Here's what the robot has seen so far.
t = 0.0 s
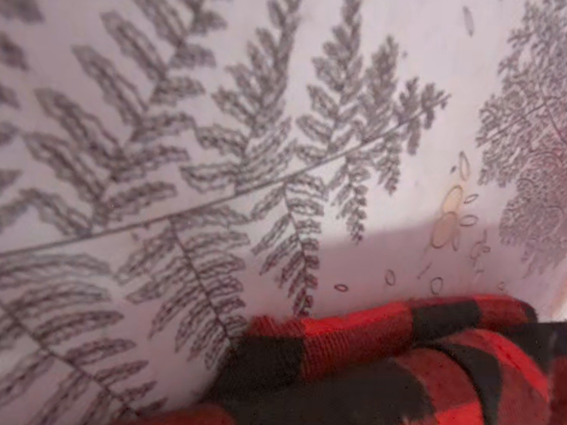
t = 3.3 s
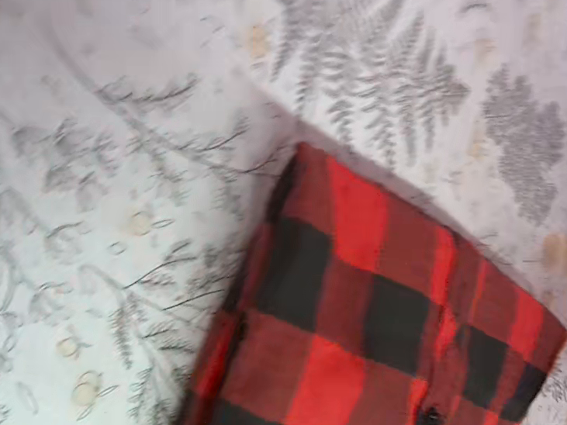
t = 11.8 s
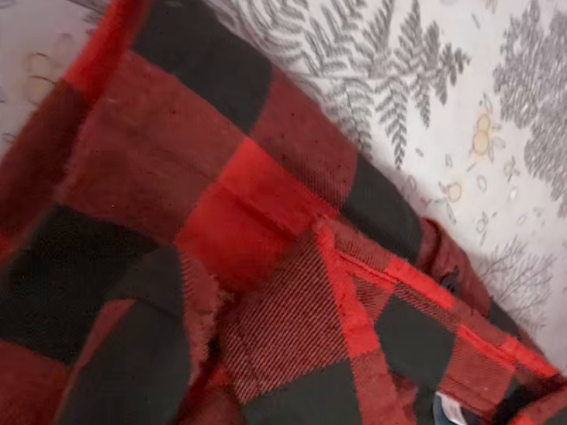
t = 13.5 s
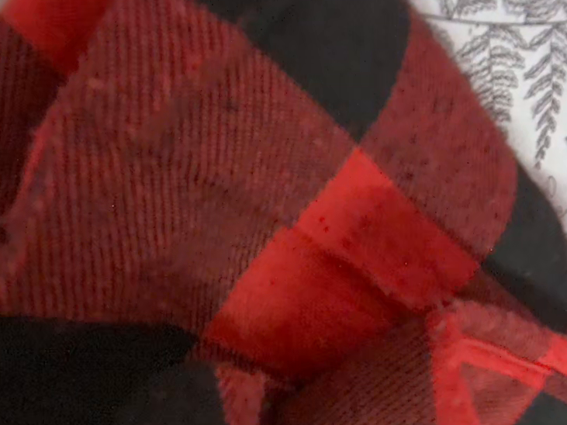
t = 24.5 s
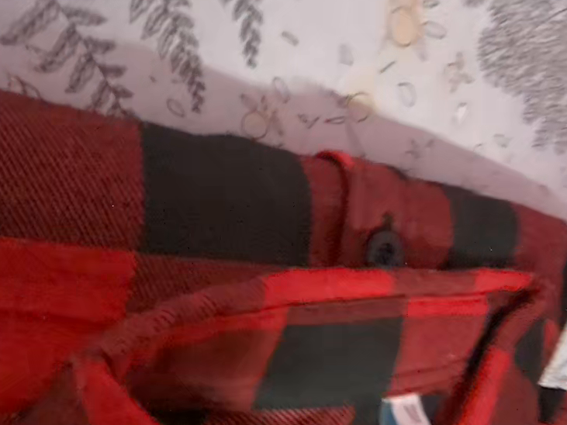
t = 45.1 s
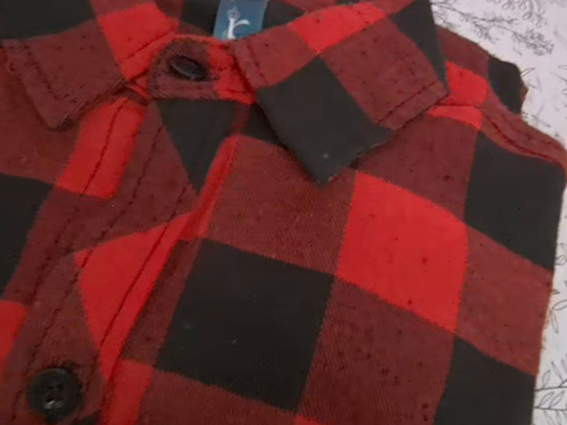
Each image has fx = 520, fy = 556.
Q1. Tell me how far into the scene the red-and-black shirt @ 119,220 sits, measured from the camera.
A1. 144 mm.

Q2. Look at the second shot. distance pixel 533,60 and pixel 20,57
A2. 334 mm.

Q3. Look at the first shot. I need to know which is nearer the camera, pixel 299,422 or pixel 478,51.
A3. Pixel 299,422.

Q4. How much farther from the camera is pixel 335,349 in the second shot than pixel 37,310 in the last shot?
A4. 98 mm.

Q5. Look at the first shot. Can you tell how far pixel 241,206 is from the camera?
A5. 82 mm.

